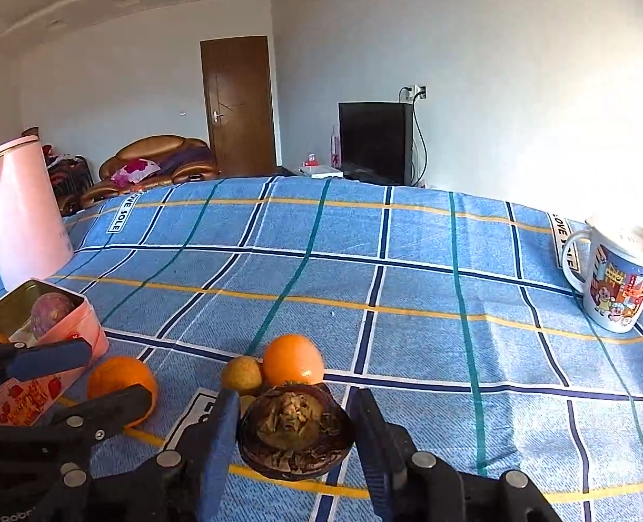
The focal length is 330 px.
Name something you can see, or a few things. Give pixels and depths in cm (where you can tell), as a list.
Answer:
- printed mug (616, 283)
- pink kettle (21, 214)
- dark brown wrinkled fruit (295, 435): 9.4 cm

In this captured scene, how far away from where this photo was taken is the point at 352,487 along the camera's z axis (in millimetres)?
128

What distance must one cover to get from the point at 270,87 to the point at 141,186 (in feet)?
7.620

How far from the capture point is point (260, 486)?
12.8 cm

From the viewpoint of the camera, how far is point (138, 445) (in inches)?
5.54

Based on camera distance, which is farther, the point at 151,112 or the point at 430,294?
the point at 151,112

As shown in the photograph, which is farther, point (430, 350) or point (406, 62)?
point (406, 62)

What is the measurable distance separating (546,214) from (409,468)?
0.407 m

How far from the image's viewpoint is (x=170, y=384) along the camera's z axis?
187 mm

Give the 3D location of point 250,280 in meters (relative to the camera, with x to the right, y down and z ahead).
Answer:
(-0.069, 0.019, 0.309)

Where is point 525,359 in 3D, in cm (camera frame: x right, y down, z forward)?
(15.6, 6.7, 20.1)

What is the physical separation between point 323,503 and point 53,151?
4.739m

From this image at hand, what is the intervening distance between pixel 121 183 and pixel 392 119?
2.822m

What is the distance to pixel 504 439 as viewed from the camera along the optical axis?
0.142 m

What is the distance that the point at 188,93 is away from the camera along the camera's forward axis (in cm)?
354.7

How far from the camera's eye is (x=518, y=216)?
34.5 centimetres

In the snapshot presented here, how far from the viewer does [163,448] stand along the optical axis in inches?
5.59
